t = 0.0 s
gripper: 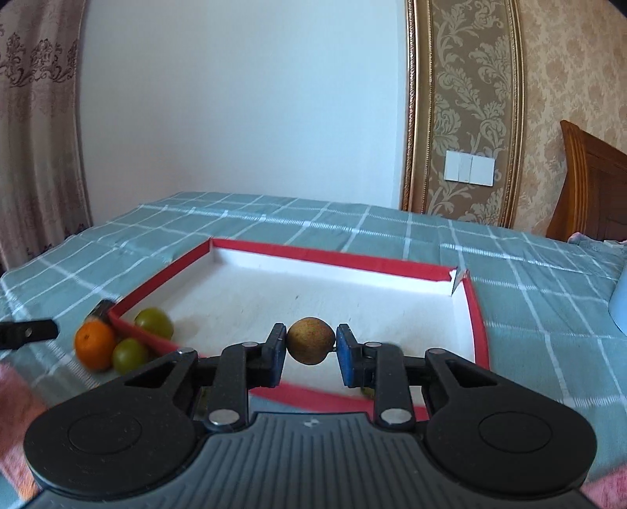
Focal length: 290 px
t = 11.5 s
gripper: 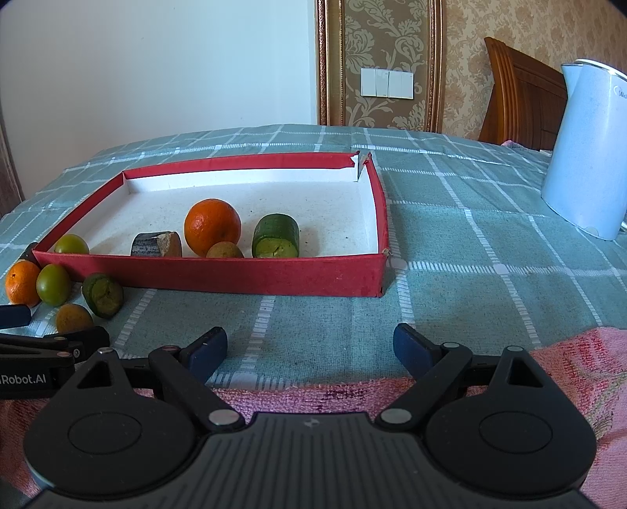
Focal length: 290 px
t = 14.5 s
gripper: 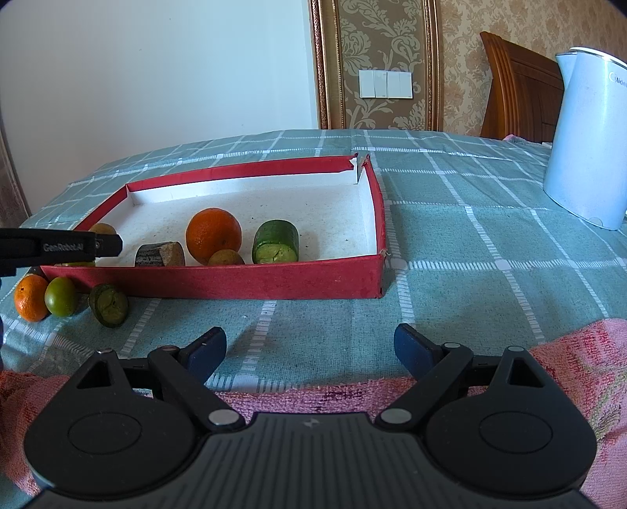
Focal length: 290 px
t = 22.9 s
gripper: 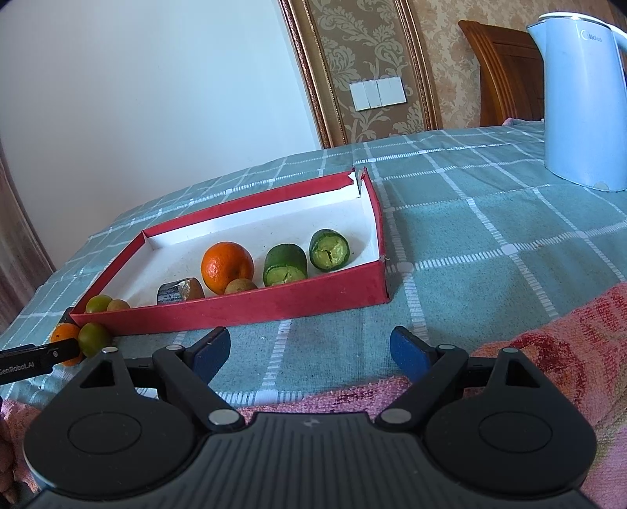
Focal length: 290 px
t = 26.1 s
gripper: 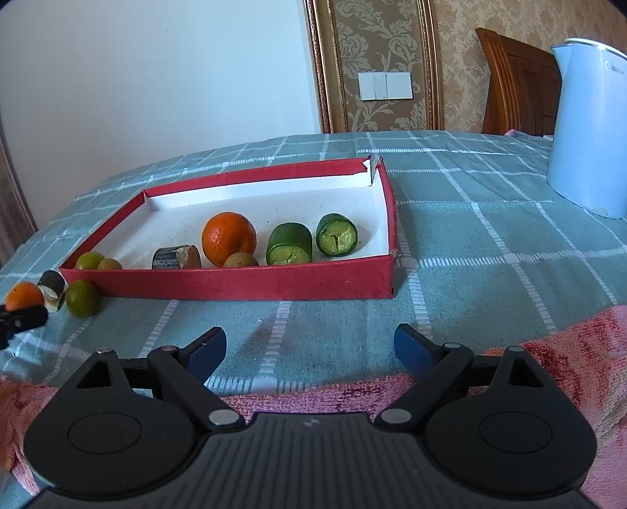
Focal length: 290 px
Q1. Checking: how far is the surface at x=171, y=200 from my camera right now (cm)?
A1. 34.1

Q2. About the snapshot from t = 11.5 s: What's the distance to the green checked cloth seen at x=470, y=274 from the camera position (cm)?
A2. 19.2

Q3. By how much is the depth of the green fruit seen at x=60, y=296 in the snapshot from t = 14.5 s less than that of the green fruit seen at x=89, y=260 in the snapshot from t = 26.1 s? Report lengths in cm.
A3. 4.6

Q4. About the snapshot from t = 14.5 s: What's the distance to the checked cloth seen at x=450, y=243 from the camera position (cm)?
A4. 22.1

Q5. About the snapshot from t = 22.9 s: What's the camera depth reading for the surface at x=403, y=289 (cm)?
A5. 18.9

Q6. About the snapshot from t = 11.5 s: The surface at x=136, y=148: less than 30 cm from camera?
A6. no

